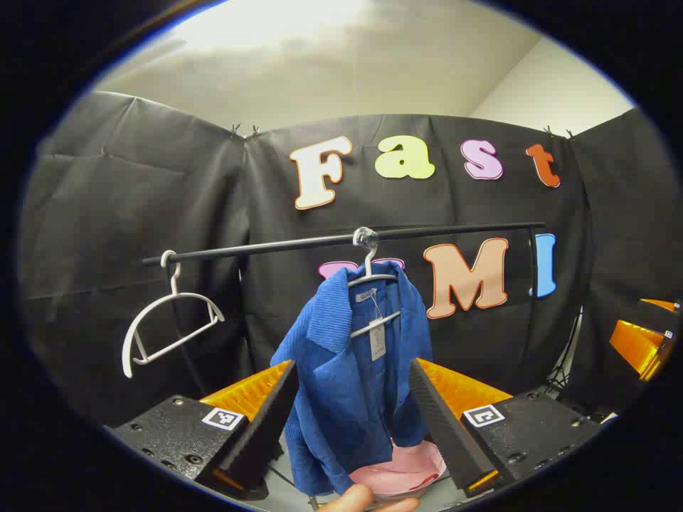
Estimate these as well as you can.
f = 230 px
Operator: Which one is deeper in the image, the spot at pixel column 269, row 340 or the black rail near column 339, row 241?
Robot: the spot at pixel column 269, row 340
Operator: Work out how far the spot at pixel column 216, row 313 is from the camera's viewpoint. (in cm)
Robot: ~49.3 cm
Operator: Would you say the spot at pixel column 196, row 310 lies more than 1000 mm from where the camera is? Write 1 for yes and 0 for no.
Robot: 0
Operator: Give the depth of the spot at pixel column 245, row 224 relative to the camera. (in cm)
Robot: ~83.6 cm
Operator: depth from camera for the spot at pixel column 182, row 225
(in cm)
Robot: ~59.6 cm
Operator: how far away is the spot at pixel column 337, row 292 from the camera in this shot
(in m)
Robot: ~0.297 m
